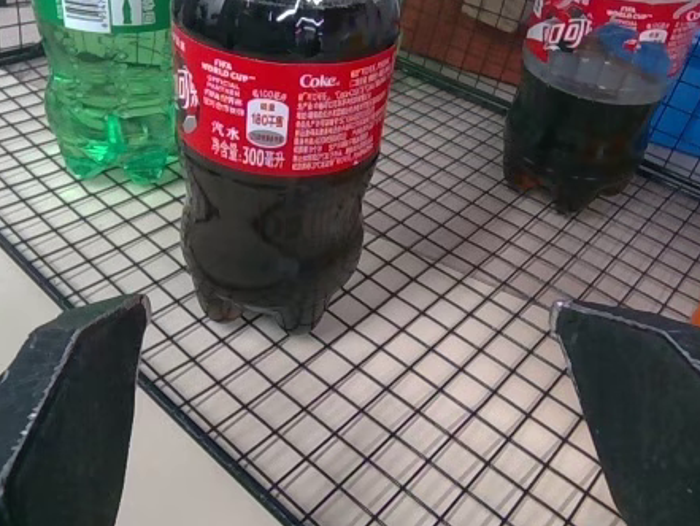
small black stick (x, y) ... small black stick not found
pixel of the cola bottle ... (281,105)
